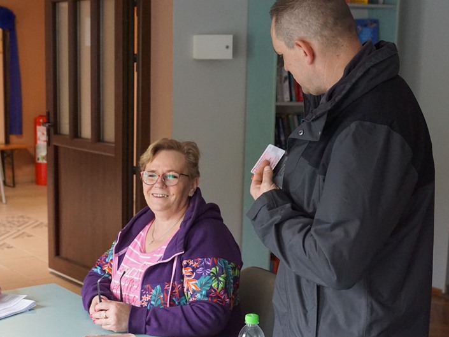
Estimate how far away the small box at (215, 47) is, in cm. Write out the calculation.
Edges: (192, 47), (233, 47)
Physical size ~ 25.5 cm
Apparent size = 233 - 192 = 41 px
Focal length ~ 820 px
Depth = focal length * physical size / apparent size = 820 * 25.5 / 41 = 510.0 cm
